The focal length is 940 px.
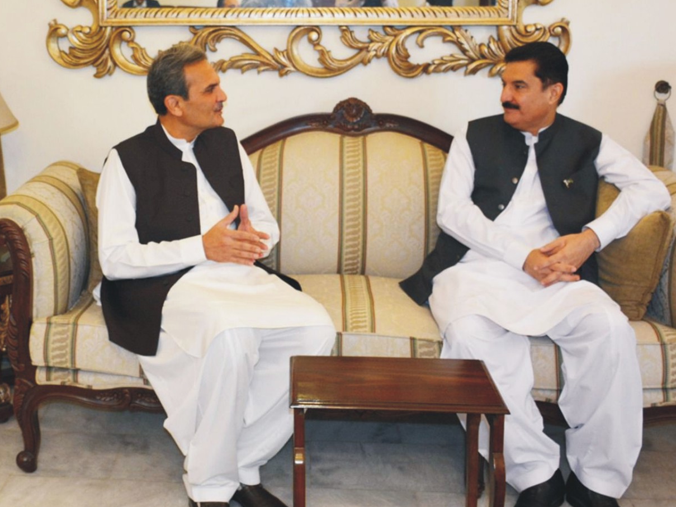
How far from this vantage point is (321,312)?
9.07 ft

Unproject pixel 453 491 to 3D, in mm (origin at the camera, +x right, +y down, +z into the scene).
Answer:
(352, 726, 2860)

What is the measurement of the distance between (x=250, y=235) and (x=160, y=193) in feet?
1.11

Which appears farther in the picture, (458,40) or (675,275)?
(458,40)

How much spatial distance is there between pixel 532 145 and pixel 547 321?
651mm

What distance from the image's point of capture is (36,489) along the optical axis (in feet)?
9.22

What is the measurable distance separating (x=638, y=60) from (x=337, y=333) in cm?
169

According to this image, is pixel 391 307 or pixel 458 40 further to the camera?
pixel 458 40

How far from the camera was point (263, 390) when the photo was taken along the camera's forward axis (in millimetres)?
2722

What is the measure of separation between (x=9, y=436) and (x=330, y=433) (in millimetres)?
1089

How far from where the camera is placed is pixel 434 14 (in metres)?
3.47

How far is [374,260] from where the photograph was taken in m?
3.39

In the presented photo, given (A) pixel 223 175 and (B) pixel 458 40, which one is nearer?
(A) pixel 223 175

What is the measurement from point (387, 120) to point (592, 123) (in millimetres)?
814

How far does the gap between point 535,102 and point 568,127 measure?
0.61 feet

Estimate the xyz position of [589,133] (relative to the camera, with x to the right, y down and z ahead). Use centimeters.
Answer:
(83, -40, 309)

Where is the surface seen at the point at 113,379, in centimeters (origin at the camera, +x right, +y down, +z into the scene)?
(-68, 38, 284)

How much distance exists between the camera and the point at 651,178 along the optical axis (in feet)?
9.85

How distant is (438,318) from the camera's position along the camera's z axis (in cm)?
288

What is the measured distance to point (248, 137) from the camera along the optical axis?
11.6 feet

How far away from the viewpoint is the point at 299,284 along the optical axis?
3.09 meters
